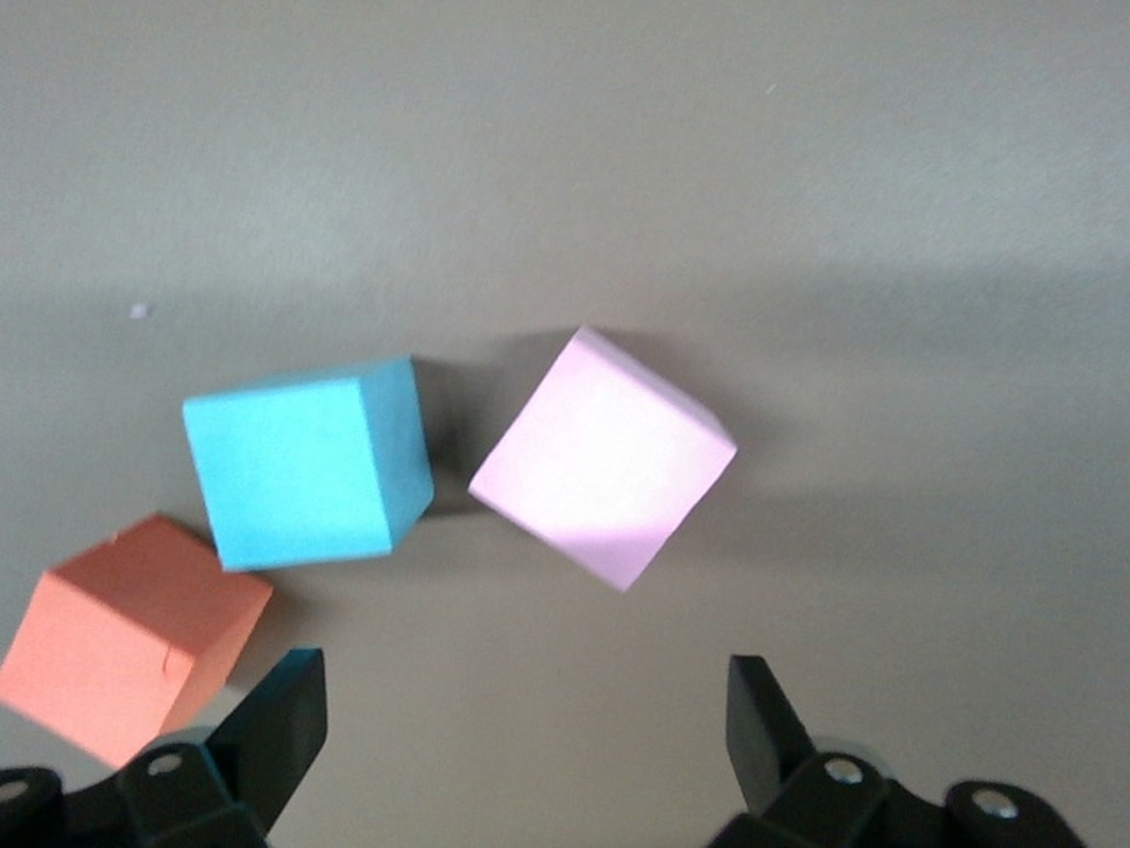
width (the light blue block near (302, 463)): 8 centimetres
depth of the orange block near (126, 633): 24 centimetres
the light blue block near (302, 463) depth from viewpoint: 22 centimetres
the pink block near (606, 456) depth (from camera): 21 centimetres
